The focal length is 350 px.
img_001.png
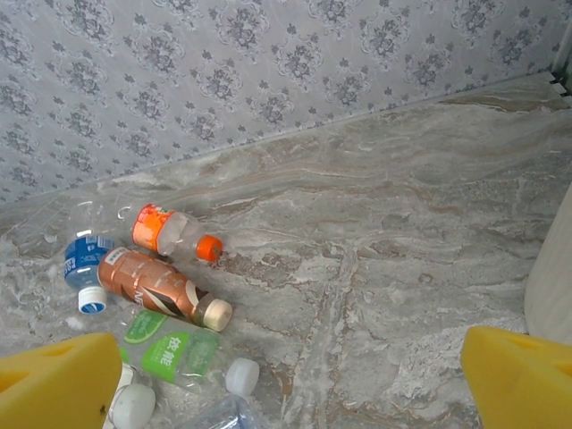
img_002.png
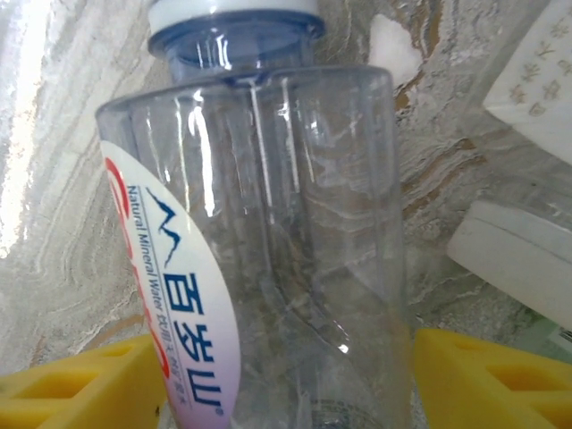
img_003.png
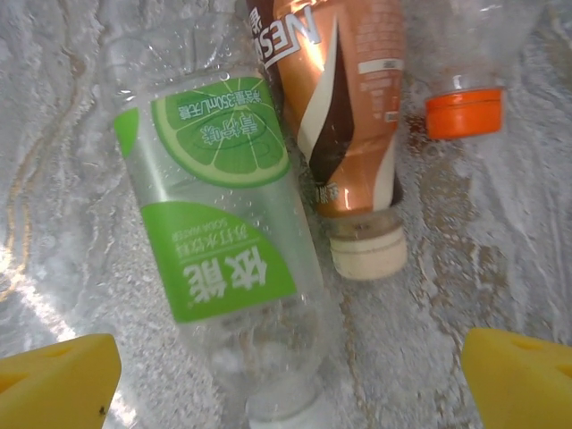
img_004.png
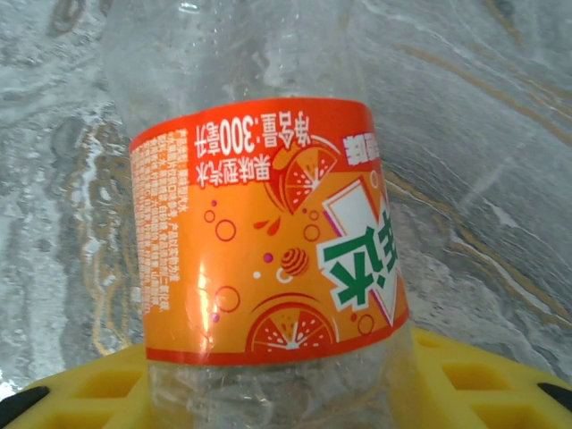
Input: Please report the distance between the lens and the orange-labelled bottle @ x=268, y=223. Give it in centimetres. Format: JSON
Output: {"estimate_cm": 5.8}
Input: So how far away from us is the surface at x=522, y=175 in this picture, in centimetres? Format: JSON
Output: {"estimate_cm": 11.0}
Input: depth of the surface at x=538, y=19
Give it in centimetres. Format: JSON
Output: {"estimate_cm": 11.8}
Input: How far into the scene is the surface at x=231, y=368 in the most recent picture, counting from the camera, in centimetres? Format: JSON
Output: {"estimate_cm": 5.6}
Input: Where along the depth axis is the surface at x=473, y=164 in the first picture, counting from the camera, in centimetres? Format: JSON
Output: {"estimate_cm": 42.7}
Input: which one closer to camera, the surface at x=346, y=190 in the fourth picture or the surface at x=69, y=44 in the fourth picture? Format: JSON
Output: {"estimate": "surface at x=346, y=190 in the fourth picture"}
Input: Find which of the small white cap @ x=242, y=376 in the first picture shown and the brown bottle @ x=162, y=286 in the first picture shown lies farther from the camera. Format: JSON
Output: {"estimate": "brown bottle"}
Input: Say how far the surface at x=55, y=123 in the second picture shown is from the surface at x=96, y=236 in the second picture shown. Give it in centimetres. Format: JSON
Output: {"estimate_cm": 3.2}
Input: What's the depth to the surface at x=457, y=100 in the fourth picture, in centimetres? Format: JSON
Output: {"estimate_cm": 11.5}
